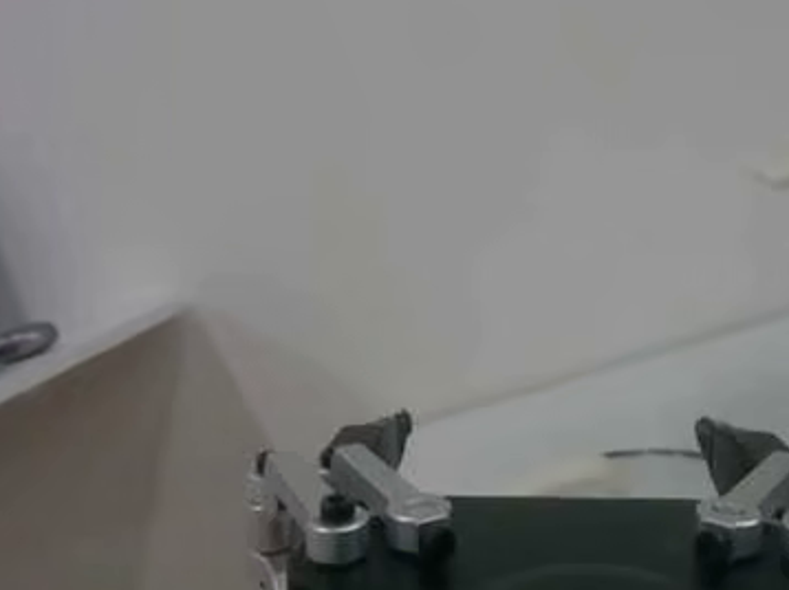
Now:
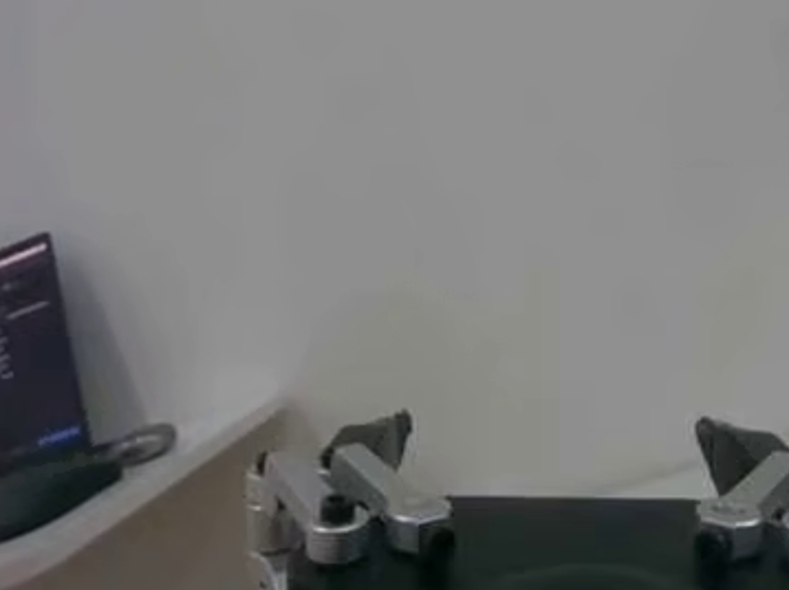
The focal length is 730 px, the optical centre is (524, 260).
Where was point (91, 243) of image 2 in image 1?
out of view
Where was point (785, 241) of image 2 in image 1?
[684, 151]
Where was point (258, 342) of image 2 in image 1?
[151, 246]
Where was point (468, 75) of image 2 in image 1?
out of view
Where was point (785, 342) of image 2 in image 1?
[681, 251]
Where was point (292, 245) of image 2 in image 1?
[185, 145]
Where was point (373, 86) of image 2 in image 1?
out of view
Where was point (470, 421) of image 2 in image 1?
[371, 328]
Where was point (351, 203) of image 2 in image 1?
[248, 102]
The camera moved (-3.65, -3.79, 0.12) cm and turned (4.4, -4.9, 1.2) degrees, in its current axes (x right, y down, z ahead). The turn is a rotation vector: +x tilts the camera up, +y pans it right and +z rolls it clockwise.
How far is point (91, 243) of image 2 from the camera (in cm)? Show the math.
Match in image 1: out of view, so can't triangulate
Depth ≈ 82.1 cm
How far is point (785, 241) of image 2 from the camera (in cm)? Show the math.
Match in image 1: (684, 151)
Lens distortion: small
Without the rotation = (684, 151) rotated by (-4.4, 4.9, -1.2) degrees = (747, 202)
Shift in y = 202 - 241 = -39 px
Pixels from centre = 202 - 260 = -58 px
Depth = (focal length · move down - pixels from centre · move ahead) / shift = (730 · (-3.79) - (-58) · 0.12) / (-39) = (-2766.7 - (-6.96)) / (-39) = -2759.74 / (-39) = 70.8 cm
